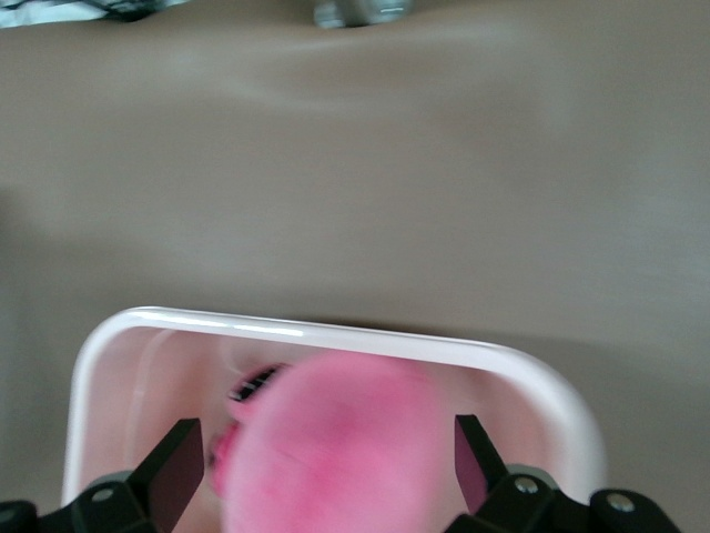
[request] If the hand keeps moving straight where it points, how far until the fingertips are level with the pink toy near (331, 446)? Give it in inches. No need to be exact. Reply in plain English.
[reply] Around 3 inches forward.
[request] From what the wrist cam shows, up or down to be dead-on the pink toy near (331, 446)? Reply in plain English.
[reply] Down in the wrist-cam view.
